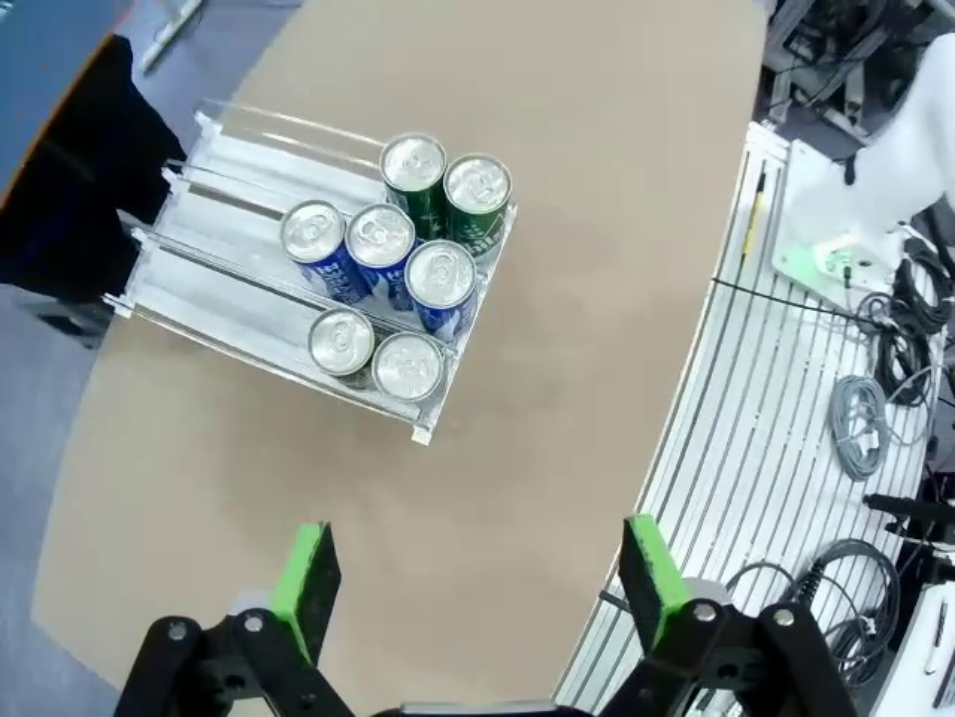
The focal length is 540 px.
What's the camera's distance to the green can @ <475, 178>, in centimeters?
~39.2 cm.

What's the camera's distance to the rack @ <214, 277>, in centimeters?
~51.0 cm.

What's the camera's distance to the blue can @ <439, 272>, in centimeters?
~38.1 cm.

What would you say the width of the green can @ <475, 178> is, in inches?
~1.7 in.

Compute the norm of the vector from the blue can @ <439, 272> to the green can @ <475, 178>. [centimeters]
~8.0 cm.

